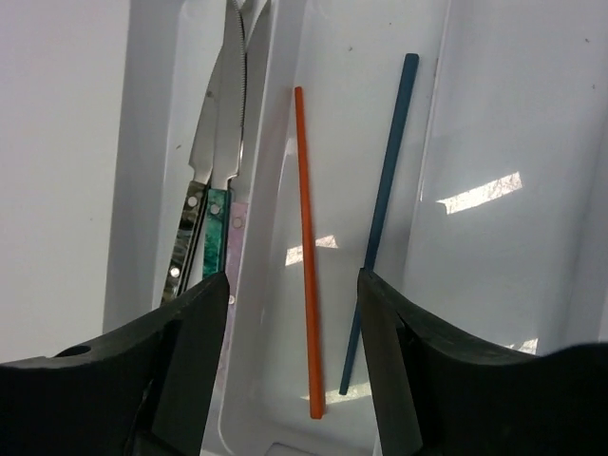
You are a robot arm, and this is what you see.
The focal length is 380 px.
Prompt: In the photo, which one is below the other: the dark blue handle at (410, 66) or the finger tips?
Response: The finger tips.

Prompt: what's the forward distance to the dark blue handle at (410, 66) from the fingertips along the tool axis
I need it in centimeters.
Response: 11.0 cm.

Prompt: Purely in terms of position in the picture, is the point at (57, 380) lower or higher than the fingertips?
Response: Lower.

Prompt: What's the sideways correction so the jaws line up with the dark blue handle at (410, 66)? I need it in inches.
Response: Right by 2.4 in.

